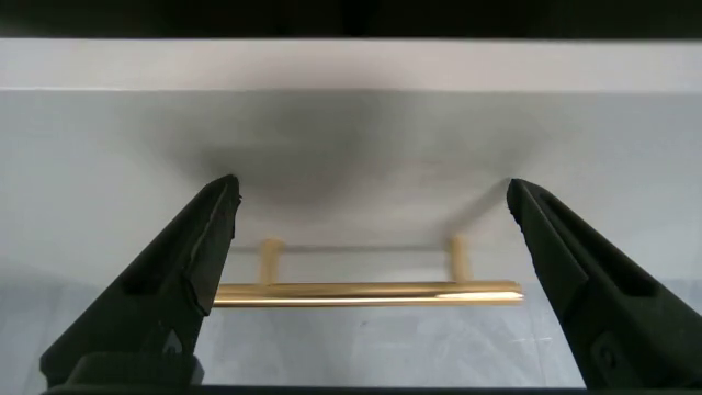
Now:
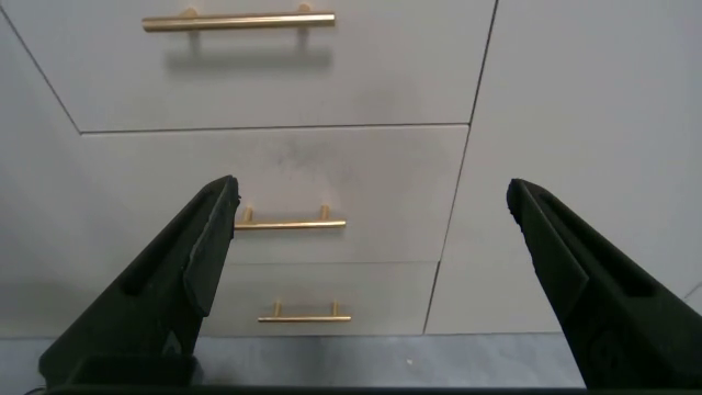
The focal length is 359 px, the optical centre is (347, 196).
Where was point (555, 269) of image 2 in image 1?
on the gripper
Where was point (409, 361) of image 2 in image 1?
[471, 331]
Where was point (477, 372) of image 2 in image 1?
[553, 344]
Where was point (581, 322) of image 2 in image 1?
on the gripper
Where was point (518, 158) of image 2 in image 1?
out of view
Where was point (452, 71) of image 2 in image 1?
out of view
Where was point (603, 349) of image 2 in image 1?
on the gripper
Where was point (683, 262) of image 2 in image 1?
out of view
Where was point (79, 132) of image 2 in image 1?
out of view
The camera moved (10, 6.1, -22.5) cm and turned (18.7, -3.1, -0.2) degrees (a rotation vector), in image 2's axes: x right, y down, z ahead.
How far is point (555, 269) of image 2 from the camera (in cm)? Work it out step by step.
Same point in image 1: it moves with the camera, so can't triangulate
Depth by eye ≈ 9.8 cm
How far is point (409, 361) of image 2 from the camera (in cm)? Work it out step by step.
Same point in image 1: (471, 331)
Lens distortion: small
With the camera's turn undone = (471, 331) rotated by (-18.7, 3.1, 0.2) degrees = (522, 496)
Shift in y = 496 - 361 = 135 px
Pixels from centre = 496 - 196 = 300 px
Depth = (focal length × move down - pixels from centre × move ahead) / shift = (359 × 6.1 - 300 × (-22.5)) / 135 = (2189.9 - (-6750)) / 135 = 8939.9 / 135 = 66.2 cm
